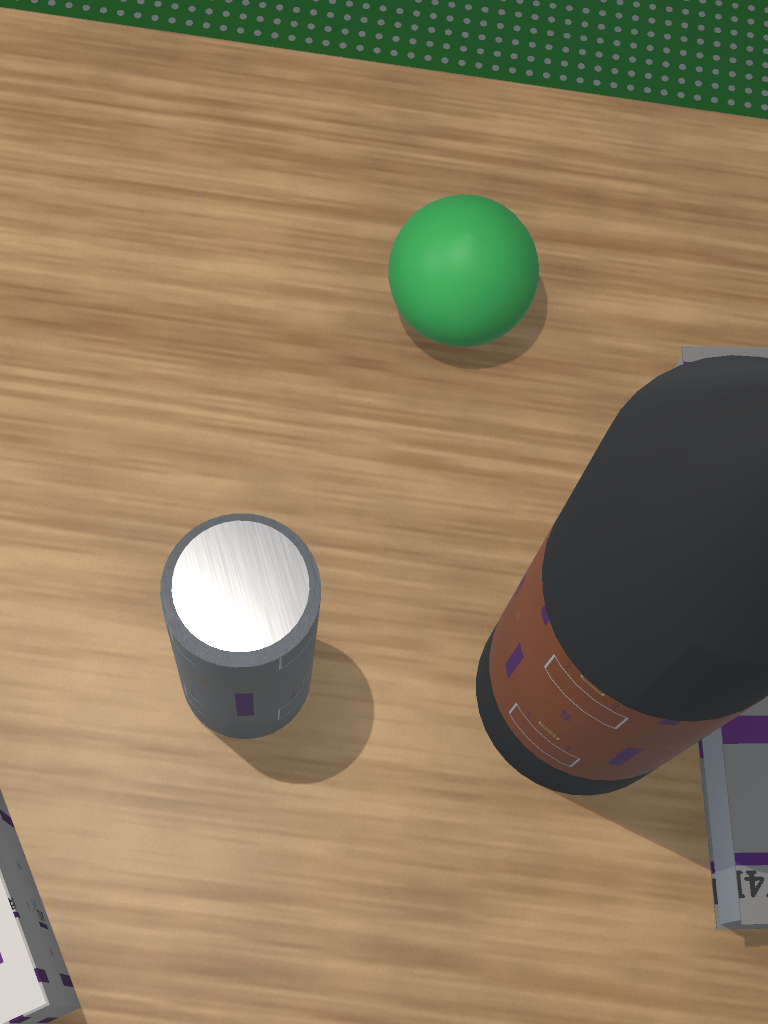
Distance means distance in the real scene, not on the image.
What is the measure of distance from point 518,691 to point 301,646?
0.089 m

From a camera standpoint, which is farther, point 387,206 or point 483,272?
point 387,206

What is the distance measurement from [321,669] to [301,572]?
135 mm

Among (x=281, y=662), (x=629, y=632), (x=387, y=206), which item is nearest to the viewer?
(x=629, y=632)

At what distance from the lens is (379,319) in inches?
25.83

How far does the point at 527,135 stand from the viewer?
69.5 centimetres

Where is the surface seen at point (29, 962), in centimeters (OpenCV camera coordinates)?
(-11.7, 14.8, 47.2)

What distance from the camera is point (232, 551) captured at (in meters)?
0.474

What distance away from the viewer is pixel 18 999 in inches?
18.43

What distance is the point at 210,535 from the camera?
0.475m

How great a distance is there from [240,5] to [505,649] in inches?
52.85

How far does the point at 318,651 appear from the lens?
60.2 cm

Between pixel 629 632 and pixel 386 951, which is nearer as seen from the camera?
pixel 629 632

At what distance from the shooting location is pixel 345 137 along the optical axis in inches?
27.06

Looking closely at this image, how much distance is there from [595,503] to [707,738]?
0.801ft

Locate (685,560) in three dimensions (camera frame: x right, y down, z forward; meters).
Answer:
(0.076, 0.012, 0.360)

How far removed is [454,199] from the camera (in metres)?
0.613
